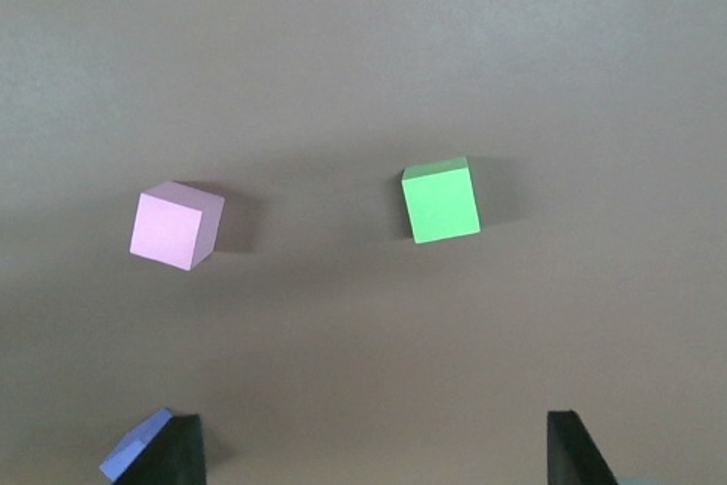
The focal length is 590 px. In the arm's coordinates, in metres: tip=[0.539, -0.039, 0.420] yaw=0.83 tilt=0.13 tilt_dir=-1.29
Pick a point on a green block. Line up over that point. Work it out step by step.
Green block: pixel (440, 204)
Going straight down, the gripper lands at: (426, 183)
Gap right in the picture ≈ 0.012 m
Gap up in the picture ≈ -0.019 m
Picture right, in the arm's axes = (cos(yaw), sin(yaw)) = (cos(0.83), sin(0.83)) = (0.675, 0.738)
Picture up, in the arm's axes = (-sin(yaw), cos(yaw)) = (-0.738, 0.675)
Move = gap right × picture right + gap up × picture up = 0.012 × (0.675, 0.738) + (-0.019) × (-0.738, 0.675) = (0.022, -0.004) m
Goal = tip + move = (0.539, -0.039) + (0.022, -0.004) = (0.561, -0.043) m
Length of the move = √(0.022² + (-0.004)²) = 0.022 m
Lined up before the move (within 0.02 m)? 0.022 ≥ 0.02, so no
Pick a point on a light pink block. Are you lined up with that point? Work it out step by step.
Light pink block: pixel (179, 216)
Going straight down, the gripper lands at: (426, 183)
Gap right in the picture ≈ -0.226 m
Gap up in the picture ≈ -0.028 m
Picture right, in the arm's axes = (cos(yaw), sin(yaw)) = (cos(0.83), sin(0.83)) = (0.675, 0.738)
Picture up, in the arm's axes = (-sin(yaw), cos(yaw)) = (-0.738, 0.675)
Move = gap right × picture right + gap up × picture up = -0.226 × (0.675, 0.738) + (-0.028) × (-0.738, 0.675) = (-0.132, -0.186) m
Goal = tip + move = (0.539, -0.039) + (-0.132, -0.186) = (0.407, -0.225) m
Length of the move = √((-0.132)² + (-0.186)²) = 0.228 m
Lined up (within 0.02 m)? 0.228 ≥ 0.02, so no
